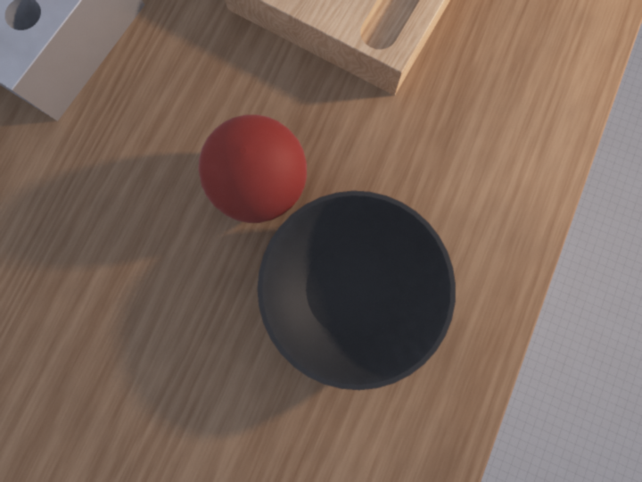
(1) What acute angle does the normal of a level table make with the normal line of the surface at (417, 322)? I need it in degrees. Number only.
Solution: 50
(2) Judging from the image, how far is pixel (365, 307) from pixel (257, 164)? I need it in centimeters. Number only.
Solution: 11.7
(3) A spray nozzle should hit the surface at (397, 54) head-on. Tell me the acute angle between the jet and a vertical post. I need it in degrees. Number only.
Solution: 0
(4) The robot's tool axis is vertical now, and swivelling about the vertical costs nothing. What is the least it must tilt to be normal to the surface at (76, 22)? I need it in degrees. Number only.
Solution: 90
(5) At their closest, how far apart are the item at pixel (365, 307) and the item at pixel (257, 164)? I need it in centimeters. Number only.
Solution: 0.6
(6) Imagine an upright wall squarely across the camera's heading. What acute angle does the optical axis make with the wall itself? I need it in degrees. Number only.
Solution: 9
